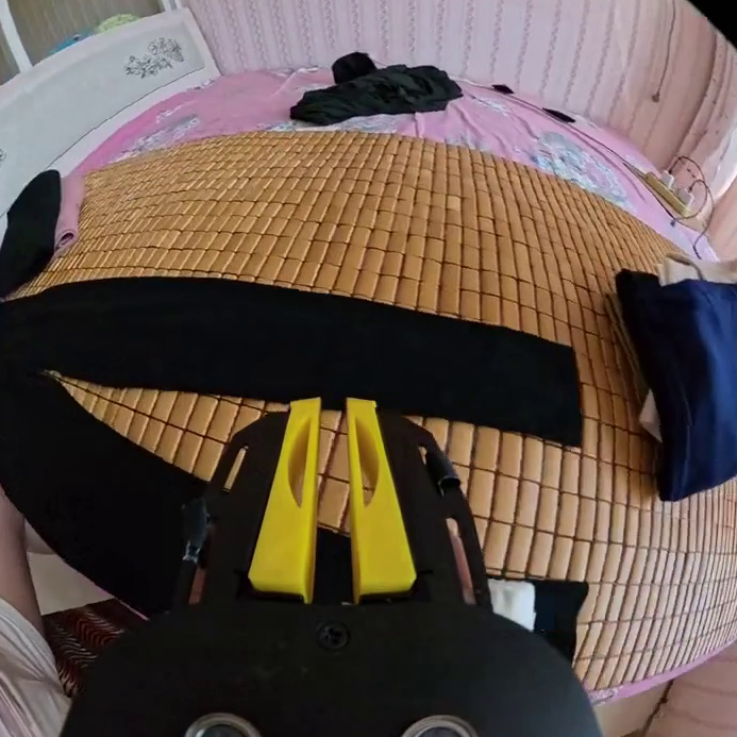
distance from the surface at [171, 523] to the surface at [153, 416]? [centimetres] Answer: 11.1 cm
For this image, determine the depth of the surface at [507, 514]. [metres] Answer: 0.220 m
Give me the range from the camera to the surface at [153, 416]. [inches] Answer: 9.7 in
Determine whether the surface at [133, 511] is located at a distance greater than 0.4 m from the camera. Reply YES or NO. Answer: NO
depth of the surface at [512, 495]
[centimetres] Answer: 22.8 cm
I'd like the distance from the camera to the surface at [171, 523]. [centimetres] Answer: 20.2 cm
